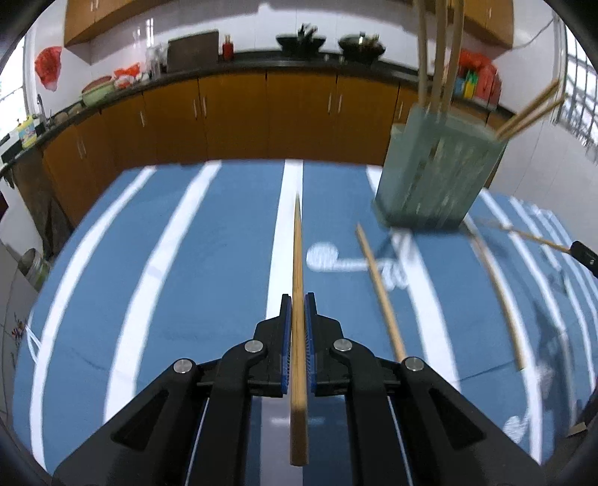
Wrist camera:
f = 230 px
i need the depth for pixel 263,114 1141 mm
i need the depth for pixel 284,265 216 mm
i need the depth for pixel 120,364 129 mm
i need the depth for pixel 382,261 224 mm
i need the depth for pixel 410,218 250 mm
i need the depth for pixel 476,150 173 mm
